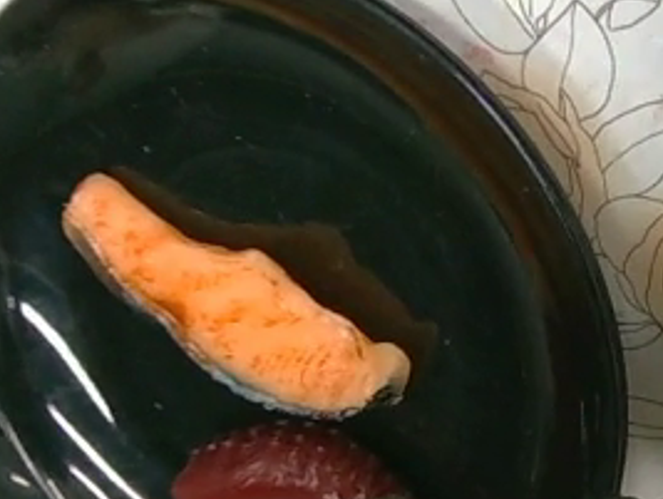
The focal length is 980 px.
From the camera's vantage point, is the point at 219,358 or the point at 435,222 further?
the point at 219,358

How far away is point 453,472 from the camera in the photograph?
0.18 meters

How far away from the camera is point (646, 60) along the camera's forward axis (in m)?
0.15

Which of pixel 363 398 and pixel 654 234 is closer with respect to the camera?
pixel 654 234

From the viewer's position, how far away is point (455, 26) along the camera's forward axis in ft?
0.54

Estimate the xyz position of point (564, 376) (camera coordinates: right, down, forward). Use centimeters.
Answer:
(3.8, 2.0, 15.5)

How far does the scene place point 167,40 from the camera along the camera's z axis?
0.17 m

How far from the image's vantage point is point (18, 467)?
279mm

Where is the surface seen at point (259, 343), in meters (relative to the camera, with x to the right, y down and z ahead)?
(-0.013, 0.018, 0.189)

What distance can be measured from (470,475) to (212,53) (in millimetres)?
87

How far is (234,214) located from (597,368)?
7.8 cm

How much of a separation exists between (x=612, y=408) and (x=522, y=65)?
57mm

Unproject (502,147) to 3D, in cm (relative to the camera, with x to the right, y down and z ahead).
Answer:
(2.5, -1.5, 14.5)

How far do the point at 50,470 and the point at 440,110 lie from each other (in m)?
0.13

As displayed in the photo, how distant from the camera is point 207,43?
17.1 cm

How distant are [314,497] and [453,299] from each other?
5.0 cm

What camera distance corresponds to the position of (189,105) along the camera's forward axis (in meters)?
0.19

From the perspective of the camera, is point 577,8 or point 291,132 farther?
point 291,132

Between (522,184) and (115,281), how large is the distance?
0.313ft

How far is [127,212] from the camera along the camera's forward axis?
0.20 metres

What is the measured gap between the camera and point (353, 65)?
156mm
